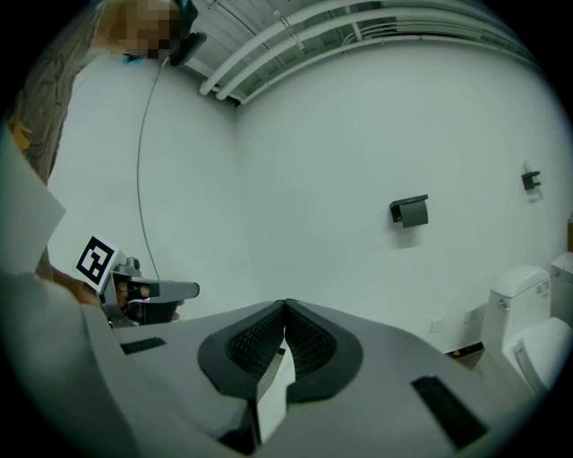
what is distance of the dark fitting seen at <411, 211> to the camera It's 489 millimeters away.
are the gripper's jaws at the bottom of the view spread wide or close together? they're close together, nearly meeting at the tips.
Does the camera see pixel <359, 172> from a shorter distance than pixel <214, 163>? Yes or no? yes
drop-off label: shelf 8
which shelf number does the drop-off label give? shelf 8
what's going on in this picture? a fisheye view from a gripper shows a bathroom-like room with white walls, a toilet, pipes overhead and a person at the left holding a device with a square black-and-white marker.
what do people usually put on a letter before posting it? a stamp
